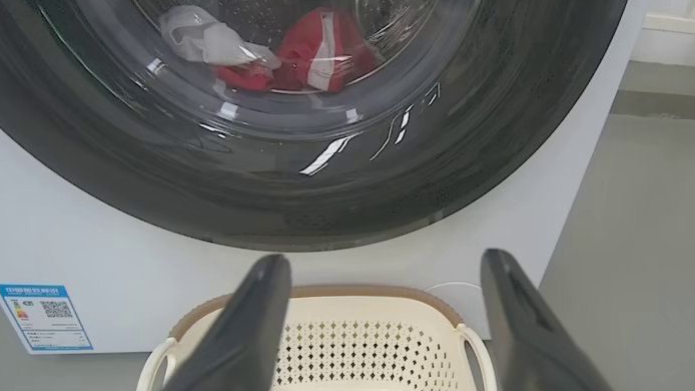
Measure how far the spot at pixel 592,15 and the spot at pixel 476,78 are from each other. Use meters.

They're about 0.090 meters apart.

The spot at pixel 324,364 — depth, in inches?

It's about 21.9 inches away.

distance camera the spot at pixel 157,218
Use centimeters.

I'd say 41.3 centimeters.

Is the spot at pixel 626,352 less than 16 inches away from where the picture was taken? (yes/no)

no

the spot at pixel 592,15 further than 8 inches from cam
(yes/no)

yes

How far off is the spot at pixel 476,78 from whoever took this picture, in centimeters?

Estimated at 35.2 centimeters.

